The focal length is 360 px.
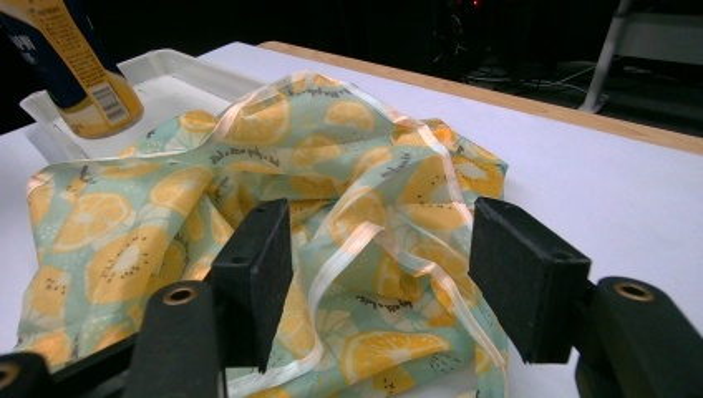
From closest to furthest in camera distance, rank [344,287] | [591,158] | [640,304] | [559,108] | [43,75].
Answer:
1. [640,304]
2. [344,287]
3. [43,75]
4. [591,158]
5. [559,108]

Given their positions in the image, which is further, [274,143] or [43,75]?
[43,75]

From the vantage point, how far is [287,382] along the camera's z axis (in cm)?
16.1

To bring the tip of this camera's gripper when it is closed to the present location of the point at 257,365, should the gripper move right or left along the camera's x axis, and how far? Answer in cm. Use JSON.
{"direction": "left", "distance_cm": 2.8}

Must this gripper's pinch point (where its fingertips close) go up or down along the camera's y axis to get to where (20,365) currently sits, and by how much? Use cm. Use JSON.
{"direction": "down", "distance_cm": 1.8}

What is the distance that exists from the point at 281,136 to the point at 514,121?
0.25 metres

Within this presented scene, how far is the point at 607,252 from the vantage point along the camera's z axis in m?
0.24

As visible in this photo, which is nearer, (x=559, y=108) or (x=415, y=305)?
(x=415, y=305)

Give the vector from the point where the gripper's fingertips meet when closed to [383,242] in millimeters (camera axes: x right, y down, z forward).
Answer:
(7, 15, 65)

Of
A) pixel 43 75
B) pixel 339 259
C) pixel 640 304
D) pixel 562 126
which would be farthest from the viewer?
pixel 562 126

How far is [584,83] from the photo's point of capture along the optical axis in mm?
1687

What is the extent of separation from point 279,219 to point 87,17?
0.30 meters

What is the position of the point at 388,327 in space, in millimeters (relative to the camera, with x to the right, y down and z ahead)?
(21, 70, 195)

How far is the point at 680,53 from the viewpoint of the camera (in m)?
1.26

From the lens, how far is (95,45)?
0.917ft

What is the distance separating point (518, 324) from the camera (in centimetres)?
7.8

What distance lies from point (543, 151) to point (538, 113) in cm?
9.2

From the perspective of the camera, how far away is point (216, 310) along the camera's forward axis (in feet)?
0.21

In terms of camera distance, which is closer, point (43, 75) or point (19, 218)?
point (43, 75)

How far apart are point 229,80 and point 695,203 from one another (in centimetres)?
47.9

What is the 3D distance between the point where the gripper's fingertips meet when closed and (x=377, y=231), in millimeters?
48

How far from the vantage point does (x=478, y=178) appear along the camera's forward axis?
234 millimetres

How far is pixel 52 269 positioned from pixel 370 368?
0.17 meters

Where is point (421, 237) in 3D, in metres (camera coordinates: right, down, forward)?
(0.040, 0.022, 0.201)

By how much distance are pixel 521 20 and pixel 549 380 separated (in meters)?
1.61

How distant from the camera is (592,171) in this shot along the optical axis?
0.971 ft

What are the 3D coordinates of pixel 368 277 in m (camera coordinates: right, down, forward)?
(0.010, 0.045, 0.206)
